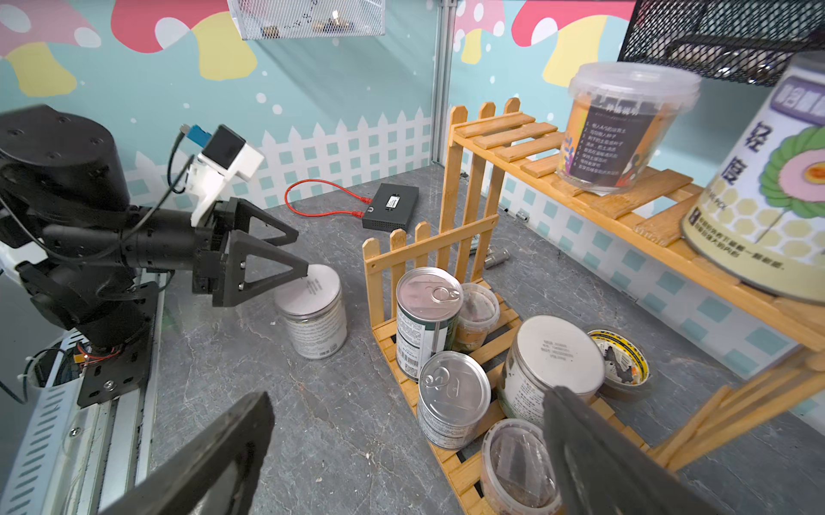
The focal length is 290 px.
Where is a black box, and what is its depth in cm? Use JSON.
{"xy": [388, 215], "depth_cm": 64.5}
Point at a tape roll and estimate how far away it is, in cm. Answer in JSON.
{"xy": [628, 367], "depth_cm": 40.5}
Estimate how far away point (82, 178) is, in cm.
21.6
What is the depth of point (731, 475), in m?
0.325
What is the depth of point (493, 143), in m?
0.279
